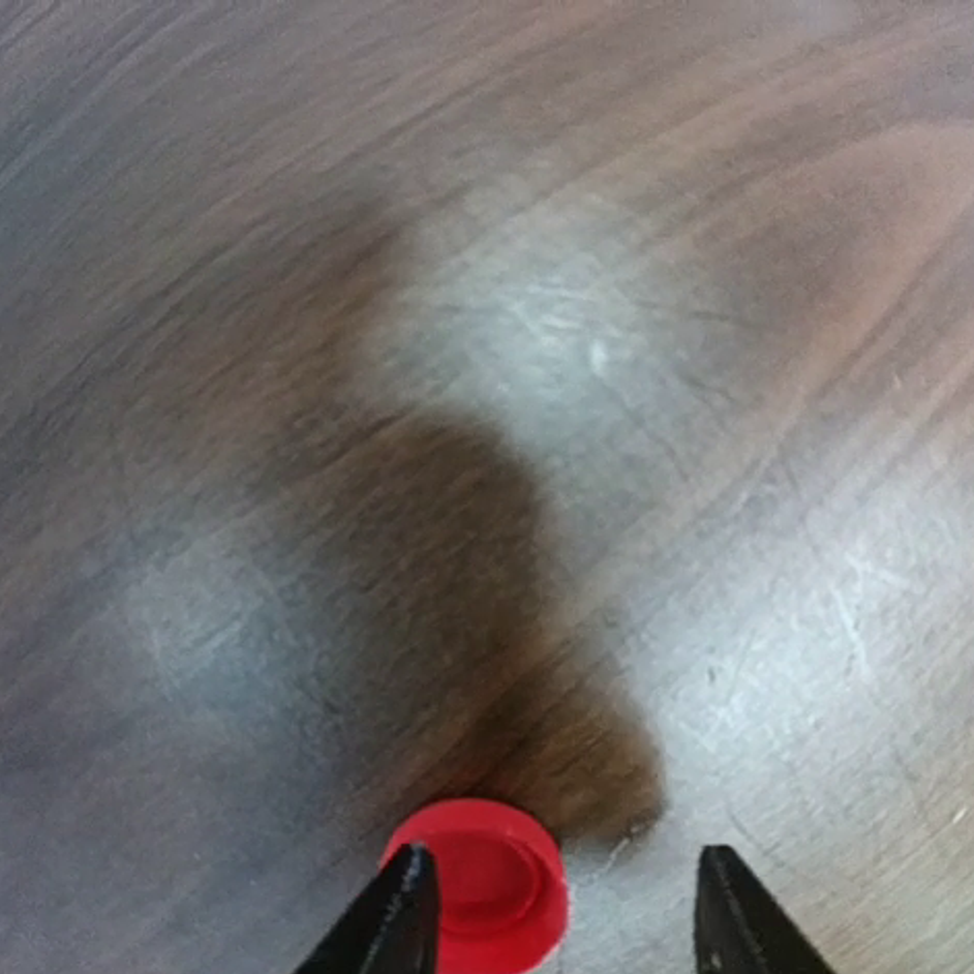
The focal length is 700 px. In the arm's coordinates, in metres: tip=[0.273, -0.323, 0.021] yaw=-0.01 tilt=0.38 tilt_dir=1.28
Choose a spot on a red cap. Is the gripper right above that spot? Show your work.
Red cap: pixel (497, 859)
Going straight down, the gripper lands at: (562, 850)
Offset right in the image: about -0.010 m
Offset up in the image: about -0.004 m
Image right, in the arm's axes = (cos(yaw), sin(yaw)) = (cos(-0.01), sin(-0.01)) = (1.000, -0.010)
Image up, in the arm's axes = (-sin(yaw), cos(yaw)) = (0.010, 1.000)
Move = offset right * image right + offset up * image up = -0.010 * (1.000, -0.010) + (-0.004) * (0.010, 1.000) = (-0.010, -0.004) m
Target = tip + move = (0.273, -0.323) + (-0.010, -0.004) = (0.263, -0.327) m
Distance to move = sqrt((-0.010)^2 + (-0.004)^2) = 0.011 m
Lined up (within 0.02 m)? 0.011 < 0.02, so yes
